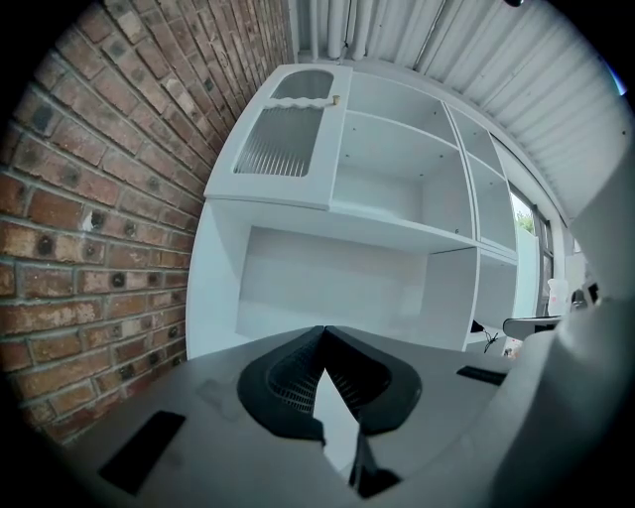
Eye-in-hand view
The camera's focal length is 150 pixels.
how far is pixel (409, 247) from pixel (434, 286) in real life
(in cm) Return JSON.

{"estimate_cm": 16.7}

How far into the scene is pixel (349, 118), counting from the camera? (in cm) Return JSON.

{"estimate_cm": 33.6}

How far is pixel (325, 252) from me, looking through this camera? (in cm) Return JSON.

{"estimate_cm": 61.3}

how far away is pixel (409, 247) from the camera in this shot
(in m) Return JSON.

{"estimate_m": 0.454}

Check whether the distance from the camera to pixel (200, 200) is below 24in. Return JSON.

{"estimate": true}

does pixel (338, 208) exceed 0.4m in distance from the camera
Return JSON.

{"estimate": false}

